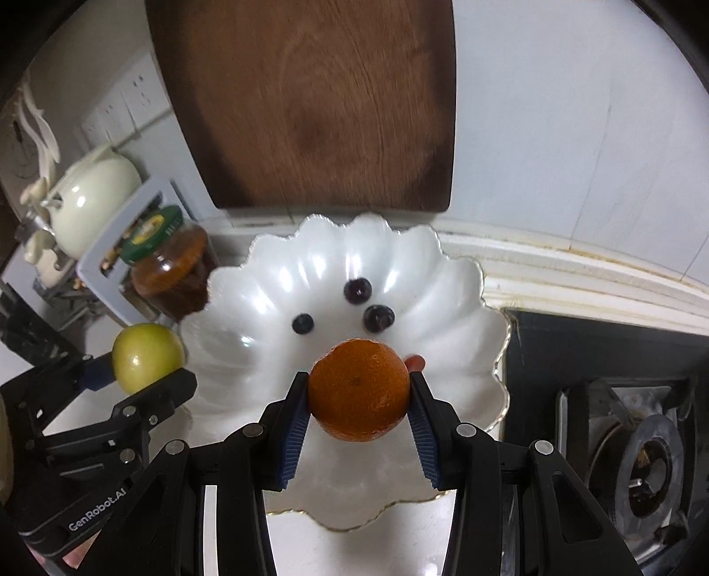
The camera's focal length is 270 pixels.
1. Who's closer to the camera, the spot at (286, 183) or the orange mandarin @ (359, 390)?
It's the orange mandarin @ (359, 390).
2. Is the spot at (554, 331) or is the spot at (161, 197) the farther one from the camera?
The more distant is the spot at (161, 197).
3. Tell me the distance from the camera to the spot at (395, 200).
About 229 mm from the camera.
4. How far away from the viewer does the spot at (359, 433) sit?
Looks like 98 mm.
5. closest to cam between the spot at (297, 103) and the spot at (203, 372)?
That's the spot at (297, 103).
6. Q: distance between the spot at (203, 372) and the orange mandarin @ (359, 390)?
It's about 192 mm.
